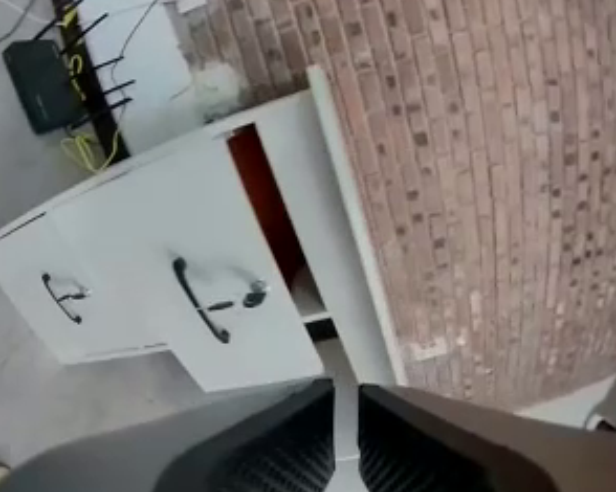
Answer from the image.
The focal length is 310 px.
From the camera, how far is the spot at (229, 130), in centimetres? Roughly 42.1 centimetres.
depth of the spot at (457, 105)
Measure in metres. Roughly 0.879 metres.
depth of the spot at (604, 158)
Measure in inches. Roughly 34.6 inches.
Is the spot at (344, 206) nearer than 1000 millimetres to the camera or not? Yes.
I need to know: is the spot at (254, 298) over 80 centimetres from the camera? No.
